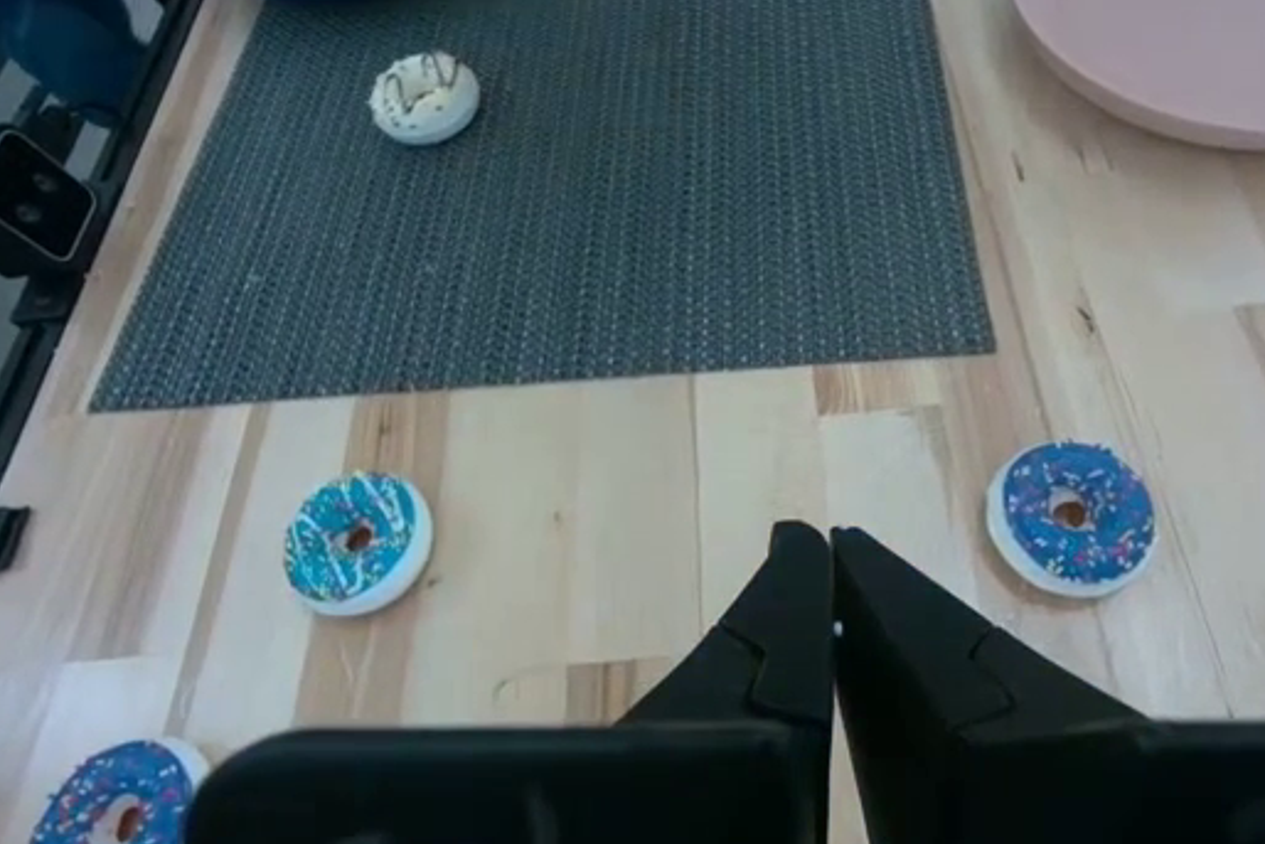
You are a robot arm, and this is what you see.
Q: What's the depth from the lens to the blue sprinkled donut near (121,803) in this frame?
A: 231 millimetres
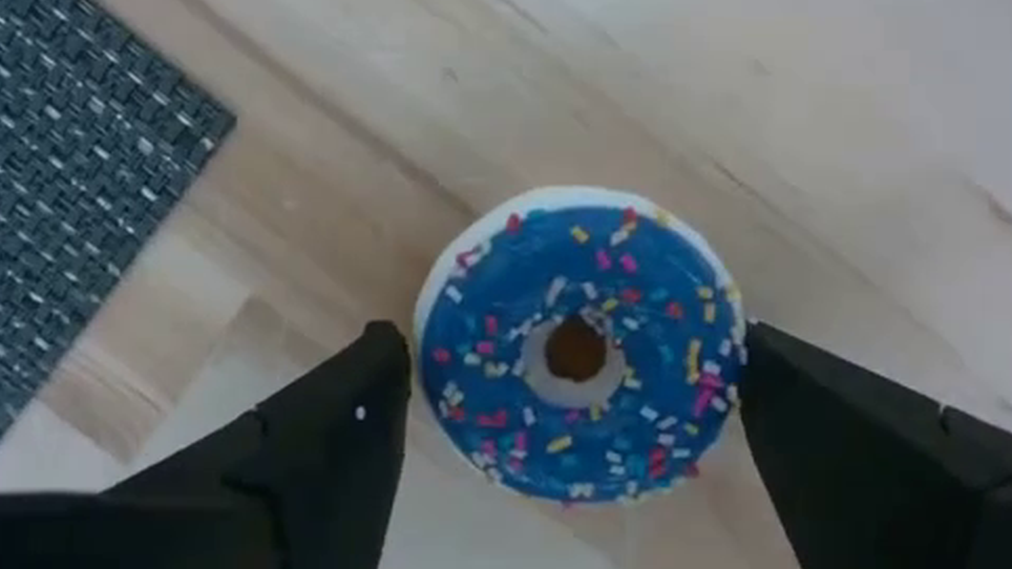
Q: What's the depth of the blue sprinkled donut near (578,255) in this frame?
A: 95 millimetres
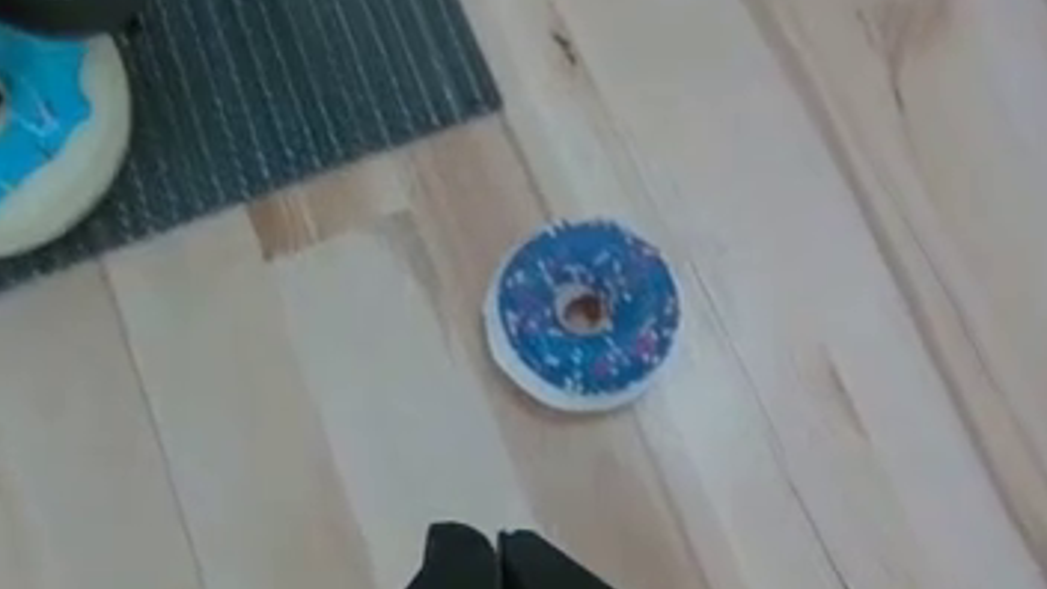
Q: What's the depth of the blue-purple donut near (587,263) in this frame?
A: 246 millimetres
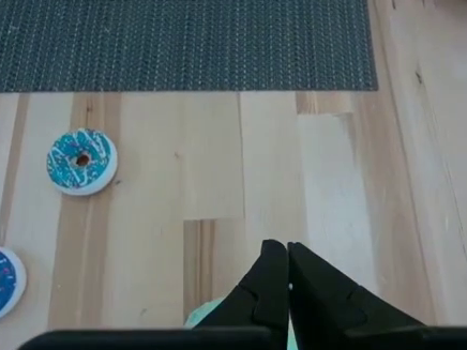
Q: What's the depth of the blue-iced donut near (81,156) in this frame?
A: 245 millimetres
